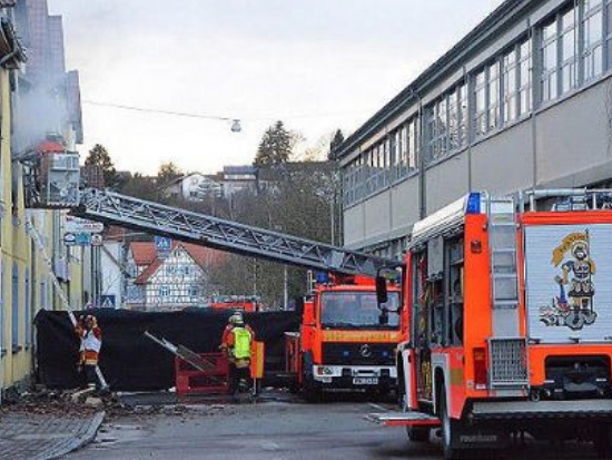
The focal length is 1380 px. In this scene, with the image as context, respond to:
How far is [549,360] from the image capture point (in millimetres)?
14414

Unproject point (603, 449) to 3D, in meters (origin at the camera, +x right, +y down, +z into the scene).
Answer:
(3.33, 2.45, 15.43)

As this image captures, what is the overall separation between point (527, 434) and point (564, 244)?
337cm

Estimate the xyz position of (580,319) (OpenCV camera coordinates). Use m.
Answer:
(2.88, 0.93, 14.48)

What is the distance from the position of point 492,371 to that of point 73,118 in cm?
4424

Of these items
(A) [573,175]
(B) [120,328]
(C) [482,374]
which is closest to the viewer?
(C) [482,374]

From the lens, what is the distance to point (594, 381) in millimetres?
14435

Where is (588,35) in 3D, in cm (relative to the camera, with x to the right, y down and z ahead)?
(546, -377, 2666)

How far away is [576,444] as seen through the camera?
1764cm

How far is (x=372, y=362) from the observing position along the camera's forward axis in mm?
28063

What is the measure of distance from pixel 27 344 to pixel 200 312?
4112 millimetres

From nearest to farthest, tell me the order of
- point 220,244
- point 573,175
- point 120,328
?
point 573,175 < point 120,328 < point 220,244

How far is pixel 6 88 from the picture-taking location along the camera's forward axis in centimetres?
2715

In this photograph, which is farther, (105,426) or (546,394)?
(105,426)

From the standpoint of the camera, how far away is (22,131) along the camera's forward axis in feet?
107

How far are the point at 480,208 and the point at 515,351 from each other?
153cm

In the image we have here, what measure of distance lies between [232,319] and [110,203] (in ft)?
29.0

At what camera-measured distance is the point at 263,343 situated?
3153cm

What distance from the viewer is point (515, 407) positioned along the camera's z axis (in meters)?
14.4

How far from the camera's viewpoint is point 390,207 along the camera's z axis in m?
49.8

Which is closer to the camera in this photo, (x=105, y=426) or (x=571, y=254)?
(x=571, y=254)

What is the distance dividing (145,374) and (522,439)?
1632cm

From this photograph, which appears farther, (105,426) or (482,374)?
(105,426)
